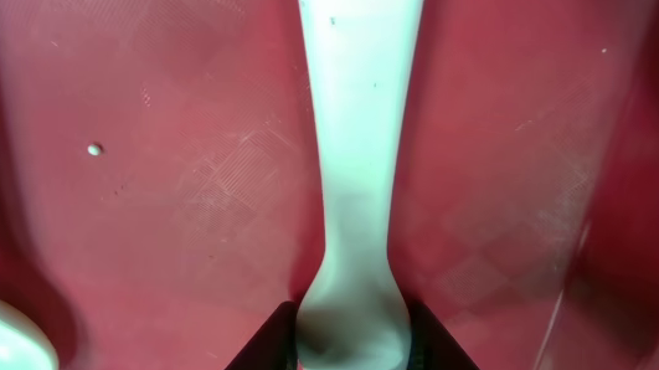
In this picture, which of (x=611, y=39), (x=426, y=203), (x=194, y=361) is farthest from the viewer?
(x=194, y=361)

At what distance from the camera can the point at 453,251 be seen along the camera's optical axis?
82 mm

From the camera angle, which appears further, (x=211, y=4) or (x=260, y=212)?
(x=260, y=212)

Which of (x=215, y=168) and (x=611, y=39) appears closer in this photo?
(x=611, y=39)

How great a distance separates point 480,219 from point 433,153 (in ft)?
0.058

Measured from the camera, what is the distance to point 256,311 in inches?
3.95

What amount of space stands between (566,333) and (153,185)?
0.313ft

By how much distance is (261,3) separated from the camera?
61mm

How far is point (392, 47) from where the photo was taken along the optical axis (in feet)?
0.196

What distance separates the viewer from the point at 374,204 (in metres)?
0.075

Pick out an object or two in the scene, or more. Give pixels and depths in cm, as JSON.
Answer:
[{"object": "white plastic fork", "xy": [356, 138], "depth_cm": 6.8}, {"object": "flat red plastic serving tray", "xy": [184, 201], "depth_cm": 8.4}]

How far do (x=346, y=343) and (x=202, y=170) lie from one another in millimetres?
48

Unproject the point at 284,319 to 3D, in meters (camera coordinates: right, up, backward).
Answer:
(-0.009, -0.027, -0.083)

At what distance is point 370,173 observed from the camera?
72 mm

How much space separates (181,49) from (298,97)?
20mm

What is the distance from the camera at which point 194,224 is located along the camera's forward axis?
8.7cm

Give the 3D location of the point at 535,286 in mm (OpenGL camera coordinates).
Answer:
(44, -22, -84)

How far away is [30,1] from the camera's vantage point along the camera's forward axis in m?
0.065
